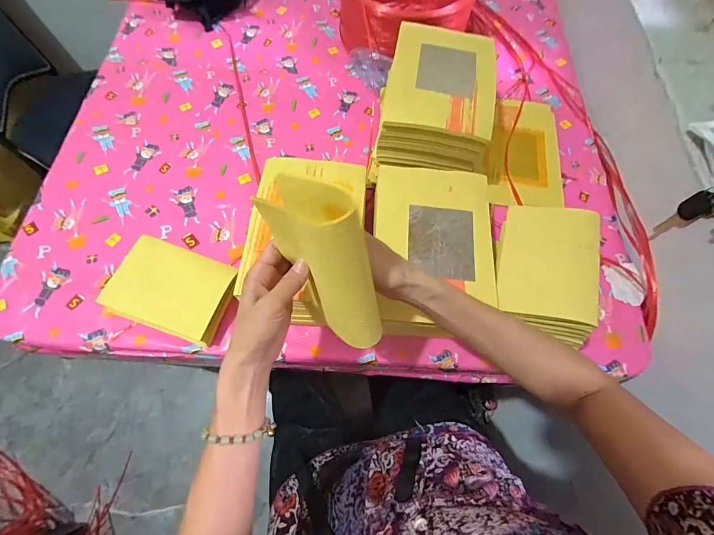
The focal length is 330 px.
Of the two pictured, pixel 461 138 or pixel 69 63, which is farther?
pixel 69 63

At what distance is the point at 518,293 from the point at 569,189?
28.1cm

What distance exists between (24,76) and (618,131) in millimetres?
1538

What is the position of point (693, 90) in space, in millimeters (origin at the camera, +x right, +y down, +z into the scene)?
(519, -273, 511)

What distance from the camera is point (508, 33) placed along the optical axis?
76.2 centimetres

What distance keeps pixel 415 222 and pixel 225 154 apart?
376 mm

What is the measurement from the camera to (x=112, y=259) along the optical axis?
51.4 centimetres

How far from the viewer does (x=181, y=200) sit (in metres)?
0.561

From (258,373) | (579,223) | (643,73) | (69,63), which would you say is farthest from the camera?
(69,63)

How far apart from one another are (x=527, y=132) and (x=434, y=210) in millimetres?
340

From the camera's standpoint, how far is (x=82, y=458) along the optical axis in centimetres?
103.4

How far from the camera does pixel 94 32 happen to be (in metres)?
1.019

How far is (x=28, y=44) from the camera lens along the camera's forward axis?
972mm

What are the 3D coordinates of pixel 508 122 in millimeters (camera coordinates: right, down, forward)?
(300, -287, 655)

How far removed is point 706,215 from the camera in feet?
1.459

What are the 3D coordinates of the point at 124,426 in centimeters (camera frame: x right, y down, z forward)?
(-75.9, 51.8, 108.0)

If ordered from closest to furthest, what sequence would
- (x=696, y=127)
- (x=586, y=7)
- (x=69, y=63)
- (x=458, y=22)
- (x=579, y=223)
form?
(x=579, y=223)
(x=696, y=127)
(x=458, y=22)
(x=586, y=7)
(x=69, y=63)

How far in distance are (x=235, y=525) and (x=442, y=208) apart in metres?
0.429

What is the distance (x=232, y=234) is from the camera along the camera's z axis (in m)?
0.544

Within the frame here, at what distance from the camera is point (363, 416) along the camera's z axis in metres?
0.650

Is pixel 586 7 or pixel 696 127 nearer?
pixel 696 127

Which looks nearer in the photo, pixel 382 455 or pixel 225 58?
pixel 382 455

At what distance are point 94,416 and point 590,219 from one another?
4.671ft
